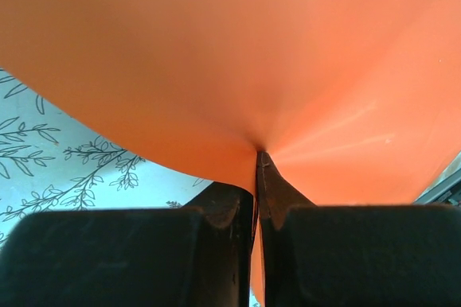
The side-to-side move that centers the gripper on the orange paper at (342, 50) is 0.042 metres right.
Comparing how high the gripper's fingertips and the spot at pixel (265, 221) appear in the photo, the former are higher.
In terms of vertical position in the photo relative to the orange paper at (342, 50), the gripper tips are further down.
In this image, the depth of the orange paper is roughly 0.151 metres.
